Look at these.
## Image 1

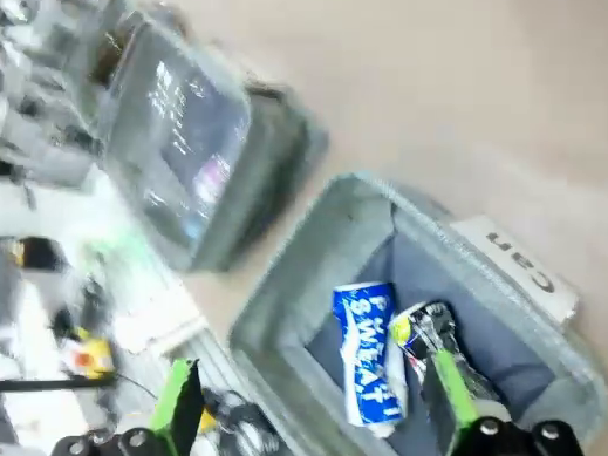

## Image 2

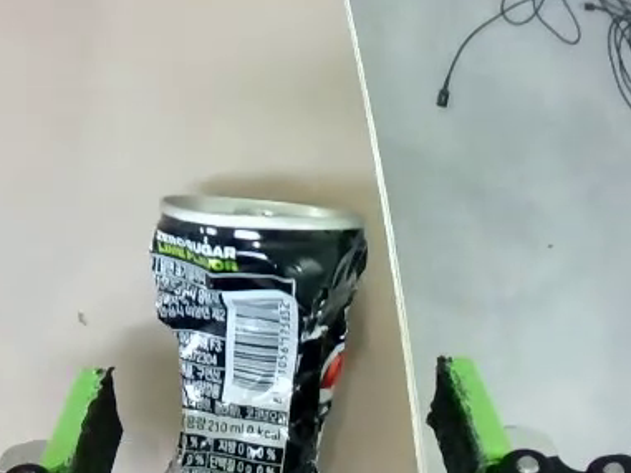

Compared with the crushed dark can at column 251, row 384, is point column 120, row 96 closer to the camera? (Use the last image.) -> no
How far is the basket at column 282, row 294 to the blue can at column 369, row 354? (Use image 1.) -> The direct distance between the basket at column 282, row 294 and the blue can at column 369, row 354 works out to 0.112 meters.
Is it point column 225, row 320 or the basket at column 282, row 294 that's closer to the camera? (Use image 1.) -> Comparing point column 225, row 320 with the basket at column 282, row 294, the nearer to the camera is the basket at column 282, row 294.
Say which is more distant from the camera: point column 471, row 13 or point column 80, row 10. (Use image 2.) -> For point column 471, row 13 versus point column 80, row 10, the deeper object is point column 471, row 13.
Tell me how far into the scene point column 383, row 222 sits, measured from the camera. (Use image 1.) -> Measured from the camera, point column 383, row 222 is 0.392 meters away.
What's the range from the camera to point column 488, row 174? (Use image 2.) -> Point column 488, row 174 is at a depth of 1.034 meters.
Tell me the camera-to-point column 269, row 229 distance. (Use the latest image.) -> Point column 269, row 229 has a depth from the camera of 0.120 meters.
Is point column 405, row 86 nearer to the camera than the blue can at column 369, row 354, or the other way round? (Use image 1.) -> Of the two, the blue can at column 369, row 354 and point column 405, row 86, the one nearest the camera is the blue can at column 369, row 354.
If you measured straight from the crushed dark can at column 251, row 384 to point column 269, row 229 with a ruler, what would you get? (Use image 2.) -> Taking depth into account, the crushed dark can at column 251, row 384 and point column 269, row 229 are 0.038 meters apart.
